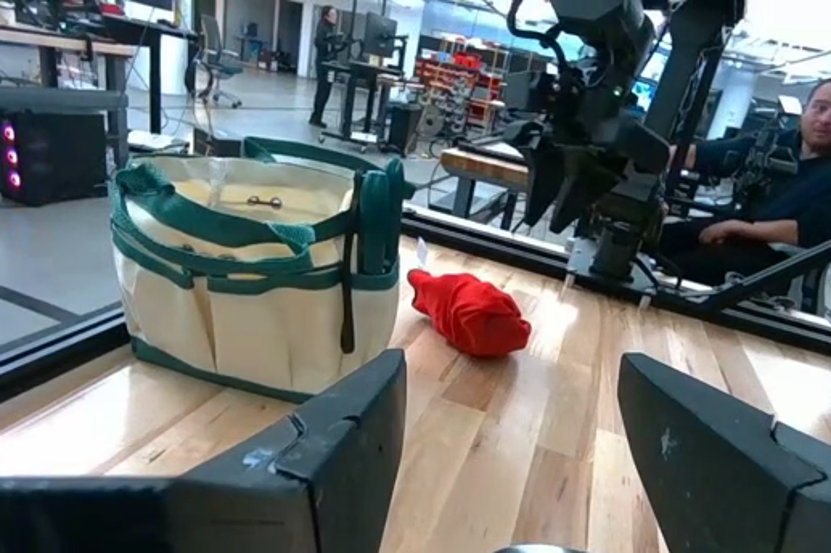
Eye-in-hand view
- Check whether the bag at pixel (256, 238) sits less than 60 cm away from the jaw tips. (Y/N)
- Y
